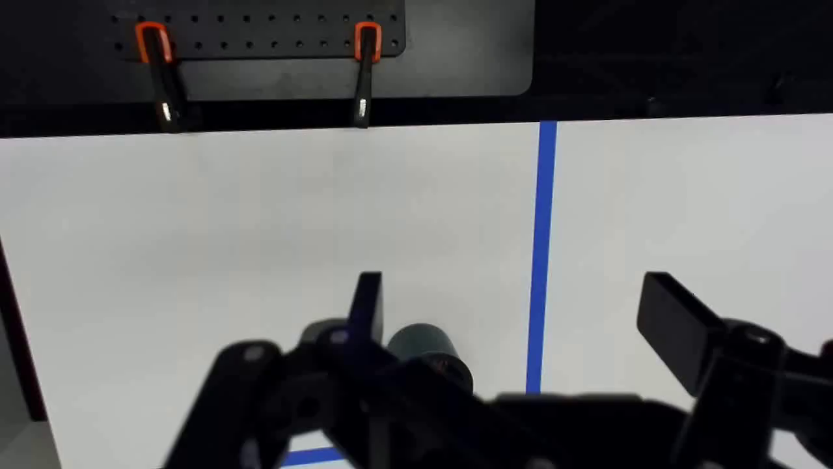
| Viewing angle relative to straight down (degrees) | 19 |
